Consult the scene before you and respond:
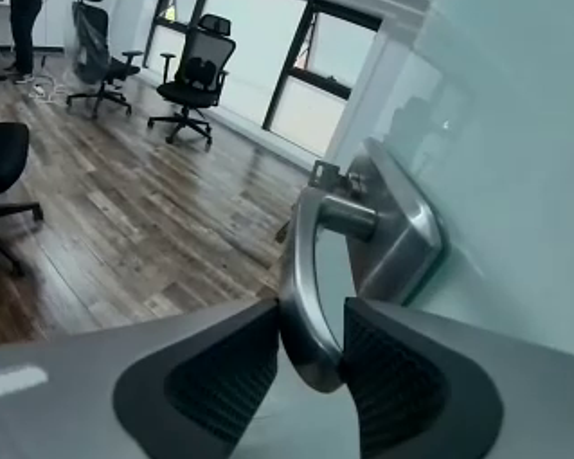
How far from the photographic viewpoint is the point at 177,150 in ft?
6.86

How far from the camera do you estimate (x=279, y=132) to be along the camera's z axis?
2.88 meters

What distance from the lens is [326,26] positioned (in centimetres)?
216.8

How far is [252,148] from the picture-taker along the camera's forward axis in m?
2.67

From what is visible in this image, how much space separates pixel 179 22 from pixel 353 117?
104.92 inches

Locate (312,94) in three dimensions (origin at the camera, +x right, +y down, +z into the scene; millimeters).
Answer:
(247, -1373, 2533)

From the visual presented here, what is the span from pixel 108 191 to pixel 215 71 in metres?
1.45

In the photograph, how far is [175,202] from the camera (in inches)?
64.28

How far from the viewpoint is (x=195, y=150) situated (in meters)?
2.21

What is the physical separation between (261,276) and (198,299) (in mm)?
358

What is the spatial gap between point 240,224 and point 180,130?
1.31m

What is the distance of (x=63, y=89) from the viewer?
206.4 cm

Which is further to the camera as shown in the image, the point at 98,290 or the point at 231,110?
the point at 231,110

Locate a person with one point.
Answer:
(29,0)

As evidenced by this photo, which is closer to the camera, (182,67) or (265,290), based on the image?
(265,290)

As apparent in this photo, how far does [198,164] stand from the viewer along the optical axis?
6.720ft

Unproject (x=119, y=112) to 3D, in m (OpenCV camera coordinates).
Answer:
(-1.584, -1.007, 2.171)

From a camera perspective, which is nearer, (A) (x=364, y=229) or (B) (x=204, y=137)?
(A) (x=364, y=229)

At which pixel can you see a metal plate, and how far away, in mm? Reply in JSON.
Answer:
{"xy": [412, 222], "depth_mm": 127}
